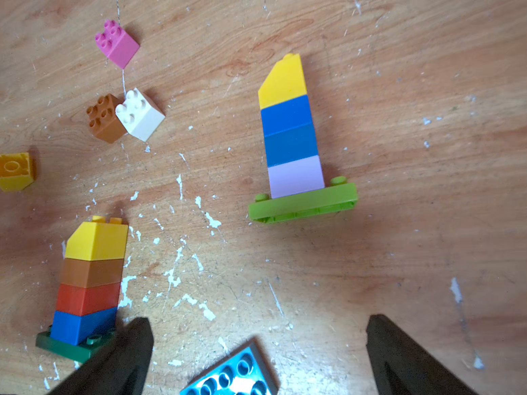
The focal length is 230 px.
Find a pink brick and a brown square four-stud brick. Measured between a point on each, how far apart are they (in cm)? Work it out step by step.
Pink brick: pixel (115, 43), depth: about 24.0 cm
Brown square four-stud brick: pixel (106, 127), depth: about 22.3 cm
Offset across the image: about 8.8 cm
Depth offset = 24.0 - 22.3 = 1.7 cm
Straight-line distance = sqrt(offset across the image^2 + depth offset^2) = sqrt(8.8^2 + 1.7^2) = 9.0 cm
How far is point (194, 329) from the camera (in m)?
0.176
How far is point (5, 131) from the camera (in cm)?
32.0
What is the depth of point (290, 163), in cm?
14.0
